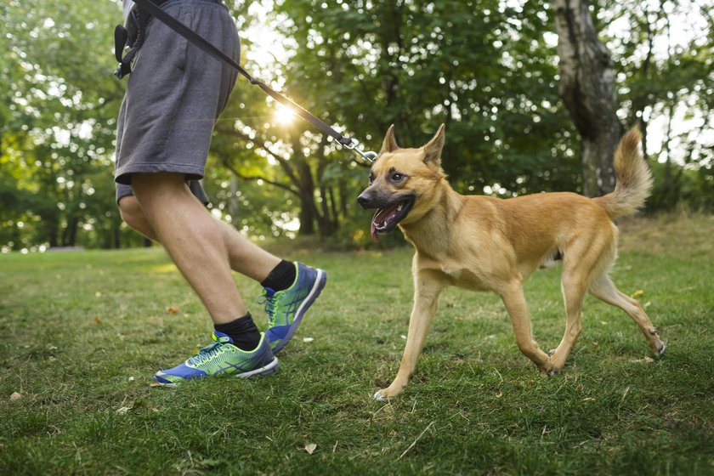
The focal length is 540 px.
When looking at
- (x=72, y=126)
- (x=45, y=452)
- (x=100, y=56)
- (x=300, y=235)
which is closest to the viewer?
(x=45, y=452)

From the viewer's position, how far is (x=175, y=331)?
4.30 m

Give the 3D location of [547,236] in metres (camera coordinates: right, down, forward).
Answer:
(1.17, -0.01, 3.31)

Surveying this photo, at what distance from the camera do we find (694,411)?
2.18 metres

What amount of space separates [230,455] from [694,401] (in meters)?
1.92

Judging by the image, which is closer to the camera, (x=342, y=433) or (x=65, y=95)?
(x=342, y=433)

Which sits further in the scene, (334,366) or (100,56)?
(100,56)

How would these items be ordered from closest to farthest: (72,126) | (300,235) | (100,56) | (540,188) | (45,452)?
1. (45,452)
2. (540,188)
3. (100,56)
4. (300,235)
5. (72,126)

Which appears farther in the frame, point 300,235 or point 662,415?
point 300,235

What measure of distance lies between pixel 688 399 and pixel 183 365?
2.45 metres

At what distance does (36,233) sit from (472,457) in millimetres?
48522

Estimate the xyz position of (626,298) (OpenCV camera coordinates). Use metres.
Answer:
(1.75, 0.39, 3.50)

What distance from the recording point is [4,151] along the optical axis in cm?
2923

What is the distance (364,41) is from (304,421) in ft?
32.1

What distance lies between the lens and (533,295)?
5.47m

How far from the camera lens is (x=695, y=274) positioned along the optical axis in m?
5.70

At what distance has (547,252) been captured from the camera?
133 inches

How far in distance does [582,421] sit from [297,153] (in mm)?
13739

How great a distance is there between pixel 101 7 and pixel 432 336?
16563 millimetres

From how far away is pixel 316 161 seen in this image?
17.3m

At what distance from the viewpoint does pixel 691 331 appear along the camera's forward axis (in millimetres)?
3537

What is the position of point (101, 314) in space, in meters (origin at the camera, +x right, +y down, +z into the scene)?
(-2.53, 0.76, 5.33)

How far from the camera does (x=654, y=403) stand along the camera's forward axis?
7.70 ft
